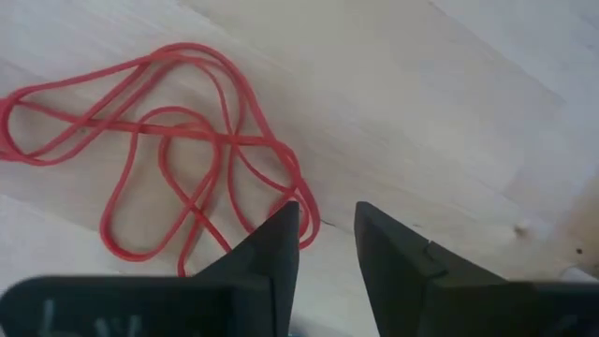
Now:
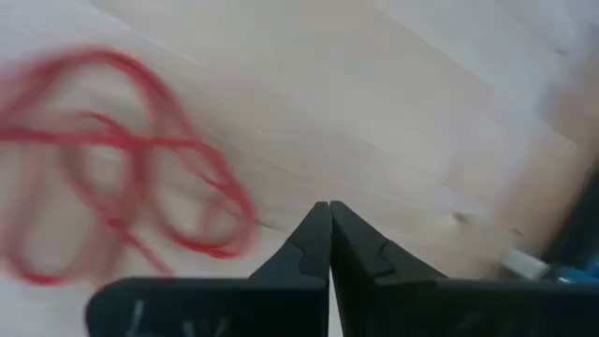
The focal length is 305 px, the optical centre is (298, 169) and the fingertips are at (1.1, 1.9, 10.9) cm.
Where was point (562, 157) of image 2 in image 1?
out of view
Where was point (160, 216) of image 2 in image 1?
[235, 207]
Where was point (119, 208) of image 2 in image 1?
[200, 197]
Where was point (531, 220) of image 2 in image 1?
[593, 241]
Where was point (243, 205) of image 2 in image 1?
[308, 202]
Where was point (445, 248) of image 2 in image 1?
[503, 259]
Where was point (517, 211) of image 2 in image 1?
[580, 229]
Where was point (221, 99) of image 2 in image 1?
[298, 101]
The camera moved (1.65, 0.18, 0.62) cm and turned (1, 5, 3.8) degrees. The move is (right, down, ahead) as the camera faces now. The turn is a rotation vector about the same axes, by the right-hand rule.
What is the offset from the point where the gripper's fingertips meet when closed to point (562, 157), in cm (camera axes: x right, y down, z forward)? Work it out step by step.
Match in image 1: out of view, so can't triangulate
Depth by eye ≈ 15.0 cm
Right of the camera ≈ 13.2 cm
Down from the camera ≈ -0.6 cm
Offset = (right, down, depth) − fingertips = (13.2, -0.6, 15.0) − (1.1, 1.9, 10.9) = (12.1, -2.5, 4.1) cm
Between the fingers? no
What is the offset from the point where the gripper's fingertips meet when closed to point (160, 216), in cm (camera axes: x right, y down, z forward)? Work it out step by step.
Match in image 1: (235, 207)
Lens distortion: small
Corrected for the turn = (235, 207) rotated by (-1, -5, -3.8) degrees = (209, 218)
Parallax in x = 209 − 160 = 49 px
Pixels from centre = 209 − 298 = -89 px
Depth = (focal length × move right − pixels from centre × move ahead) ÷ parallax = (305 × 1.65 − (-89) × 0.62) ÷ 49 = (503.25 − (-55.18)) ÷ 49 = 558.43 ÷ 49 = 11.4 cm
Right of the camera = (x − centre x) × depth ÷ focal length = (160 − 298) × 11.4 ÷ 305 = -5.2 cm
Down from the camera = (y − centre y) × depth ÷ focal length = (216 − 169) × 11.4 ÷ 305 = 1.8 cm
Offset = (right, down, depth) − fingertips = (-5.2, 1.8, 11.4) − (1.1, 1.9, 10.9) = (-6.3, -0.1, 0.5) cm
Between the fingers? no
